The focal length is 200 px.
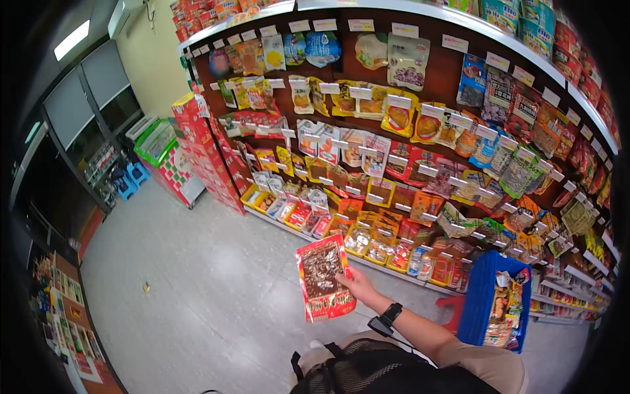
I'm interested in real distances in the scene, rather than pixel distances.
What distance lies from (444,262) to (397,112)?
1.22 metres

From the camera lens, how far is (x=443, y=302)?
1312 mm

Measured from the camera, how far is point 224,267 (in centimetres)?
172.9

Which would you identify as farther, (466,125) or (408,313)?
(466,125)

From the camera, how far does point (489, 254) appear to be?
86.8 cm

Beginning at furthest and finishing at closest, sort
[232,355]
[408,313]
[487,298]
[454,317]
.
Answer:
[232,355] → [454,317] → [487,298] → [408,313]

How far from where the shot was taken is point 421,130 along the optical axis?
0.76 meters

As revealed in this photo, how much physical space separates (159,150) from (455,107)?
2901 mm

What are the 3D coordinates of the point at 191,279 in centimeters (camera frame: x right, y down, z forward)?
(-130.4, 79.8, 165.9)

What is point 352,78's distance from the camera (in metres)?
0.78

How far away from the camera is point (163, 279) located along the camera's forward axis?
64.97 inches

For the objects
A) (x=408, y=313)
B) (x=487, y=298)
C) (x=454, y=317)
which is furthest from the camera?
(x=454, y=317)

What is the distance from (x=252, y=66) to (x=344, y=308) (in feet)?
4.05

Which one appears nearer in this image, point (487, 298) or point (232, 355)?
point (487, 298)

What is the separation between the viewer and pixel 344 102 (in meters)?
0.89

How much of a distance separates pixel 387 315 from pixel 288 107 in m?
1.13

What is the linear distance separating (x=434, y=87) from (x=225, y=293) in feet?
6.87

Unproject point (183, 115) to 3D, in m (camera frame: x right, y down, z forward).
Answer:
(-0.956, -0.609, 1.100)

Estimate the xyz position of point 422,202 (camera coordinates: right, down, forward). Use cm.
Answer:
(60.3, 0.9, 107.4)

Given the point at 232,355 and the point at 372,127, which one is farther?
the point at 232,355

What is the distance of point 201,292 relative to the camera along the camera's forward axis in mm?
1591

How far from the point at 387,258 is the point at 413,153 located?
2.810 ft

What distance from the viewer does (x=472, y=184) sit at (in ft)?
2.75
